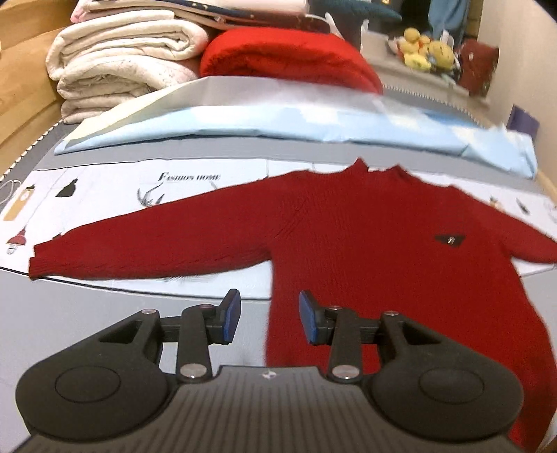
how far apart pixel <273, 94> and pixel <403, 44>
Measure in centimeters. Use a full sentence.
Going straight from pixel <273, 94> to pixel <403, 44> covers 109.0 centimeters.
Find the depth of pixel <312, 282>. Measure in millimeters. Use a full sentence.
Pixel <312, 282> is at a depth of 327 millimeters.
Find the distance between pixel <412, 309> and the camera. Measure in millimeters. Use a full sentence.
The distance from the camera to pixel <412, 309> is 303 millimeters.
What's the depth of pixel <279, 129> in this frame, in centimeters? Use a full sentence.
In camera coordinates, pixel <279, 129> has a depth of 61.1 centimeters.
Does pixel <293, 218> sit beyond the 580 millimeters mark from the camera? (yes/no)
no
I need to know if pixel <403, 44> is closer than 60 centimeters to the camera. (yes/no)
no
